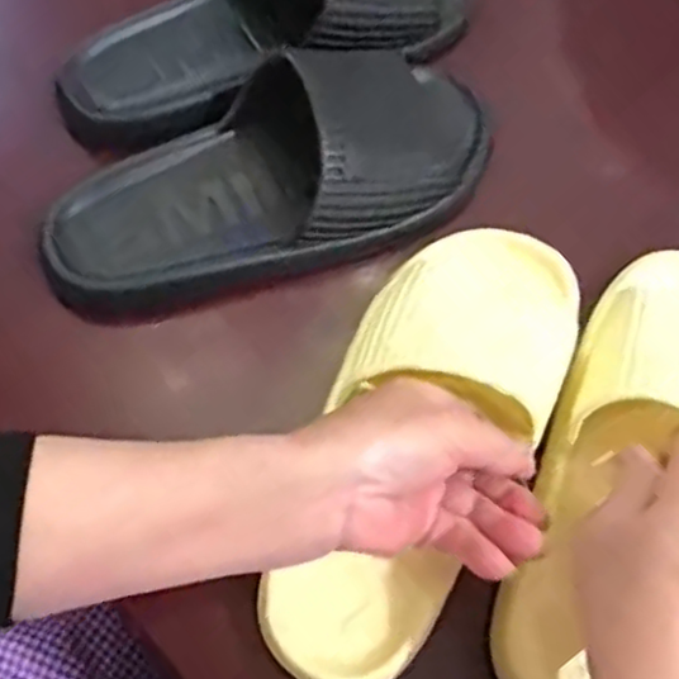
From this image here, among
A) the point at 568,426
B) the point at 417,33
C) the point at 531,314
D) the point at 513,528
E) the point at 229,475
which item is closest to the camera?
the point at 229,475

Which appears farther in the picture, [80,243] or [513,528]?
[80,243]

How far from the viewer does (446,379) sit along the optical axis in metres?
0.409

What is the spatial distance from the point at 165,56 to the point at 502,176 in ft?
0.775

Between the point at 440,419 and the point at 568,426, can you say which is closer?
the point at 440,419

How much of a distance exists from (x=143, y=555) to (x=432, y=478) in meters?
0.128

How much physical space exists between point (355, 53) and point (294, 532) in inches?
12.16

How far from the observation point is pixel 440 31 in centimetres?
56.4

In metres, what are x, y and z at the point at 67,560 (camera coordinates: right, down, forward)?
(-0.111, 0.090, 0.333)

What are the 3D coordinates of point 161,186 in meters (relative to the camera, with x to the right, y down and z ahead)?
(-0.104, -0.089, 0.483)

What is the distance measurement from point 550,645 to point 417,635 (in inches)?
2.45

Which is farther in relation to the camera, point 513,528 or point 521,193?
point 521,193

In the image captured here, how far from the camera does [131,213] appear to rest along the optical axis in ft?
1.558

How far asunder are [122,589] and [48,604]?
3.1 cm

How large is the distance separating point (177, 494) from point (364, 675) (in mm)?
131

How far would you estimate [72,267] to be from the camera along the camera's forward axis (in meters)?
0.467

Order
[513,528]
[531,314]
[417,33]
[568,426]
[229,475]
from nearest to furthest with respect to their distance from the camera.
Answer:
[229,475] < [513,528] < [568,426] < [531,314] < [417,33]

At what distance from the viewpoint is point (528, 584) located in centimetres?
41.6

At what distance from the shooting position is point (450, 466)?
0.375 m

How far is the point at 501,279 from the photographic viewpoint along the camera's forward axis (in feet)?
1.630

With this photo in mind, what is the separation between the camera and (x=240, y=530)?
0.345 meters

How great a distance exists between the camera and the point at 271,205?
0.480 metres

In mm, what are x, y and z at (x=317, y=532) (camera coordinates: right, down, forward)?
(-10, 81, 354)
